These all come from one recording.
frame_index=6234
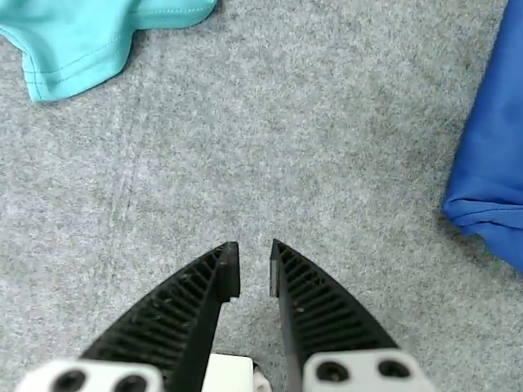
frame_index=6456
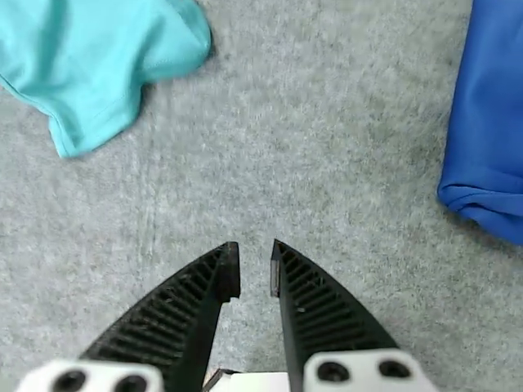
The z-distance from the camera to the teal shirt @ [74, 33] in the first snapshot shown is 22.9 centimetres.
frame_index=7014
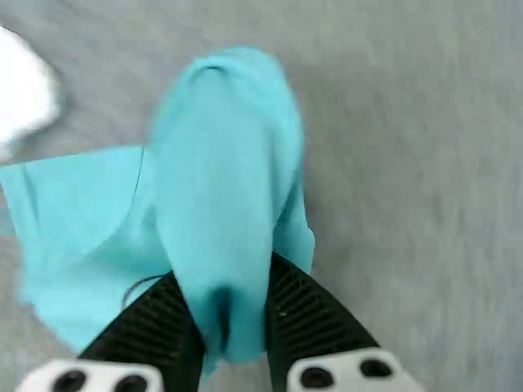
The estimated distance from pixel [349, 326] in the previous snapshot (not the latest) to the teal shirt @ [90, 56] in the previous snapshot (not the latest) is 24.7 centimetres.
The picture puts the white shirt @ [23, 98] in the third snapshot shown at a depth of 28.7 centimetres.
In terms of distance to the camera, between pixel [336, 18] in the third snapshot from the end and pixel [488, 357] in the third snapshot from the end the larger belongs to pixel [488, 357] in the third snapshot from the end.
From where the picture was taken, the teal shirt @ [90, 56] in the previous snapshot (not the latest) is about 25.5 centimetres away.
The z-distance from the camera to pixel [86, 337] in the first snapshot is 28.0 centimetres.
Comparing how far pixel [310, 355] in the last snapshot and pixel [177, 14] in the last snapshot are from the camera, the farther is pixel [177, 14] in the last snapshot.
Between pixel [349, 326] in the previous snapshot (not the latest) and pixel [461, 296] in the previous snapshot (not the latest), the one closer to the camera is pixel [349, 326] in the previous snapshot (not the latest).
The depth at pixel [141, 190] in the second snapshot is 27.7 centimetres.
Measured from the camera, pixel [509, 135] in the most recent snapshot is 31.9 centimetres away.
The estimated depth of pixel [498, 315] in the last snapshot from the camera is 31.1 centimetres.
